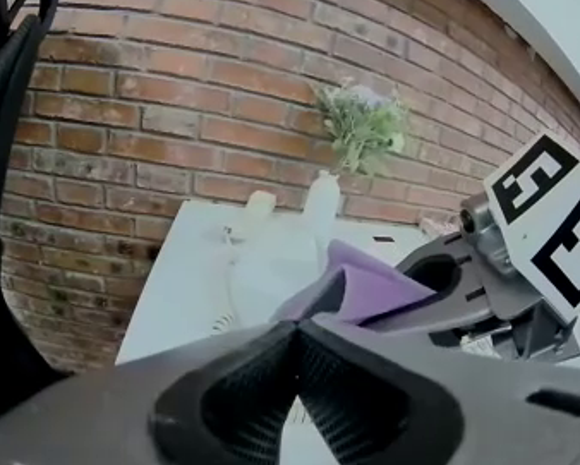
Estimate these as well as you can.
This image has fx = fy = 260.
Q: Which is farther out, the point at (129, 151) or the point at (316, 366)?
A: The point at (129, 151)
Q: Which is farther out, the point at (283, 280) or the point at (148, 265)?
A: The point at (148, 265)
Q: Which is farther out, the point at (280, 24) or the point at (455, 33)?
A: The point at (455, 33)
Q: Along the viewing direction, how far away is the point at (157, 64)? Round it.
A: Roughly 40 centimeters
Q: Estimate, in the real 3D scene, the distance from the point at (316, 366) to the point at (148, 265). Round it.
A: Roughly 59 centimeters
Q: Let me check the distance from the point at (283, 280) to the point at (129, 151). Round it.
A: Roughly 41 centimeters
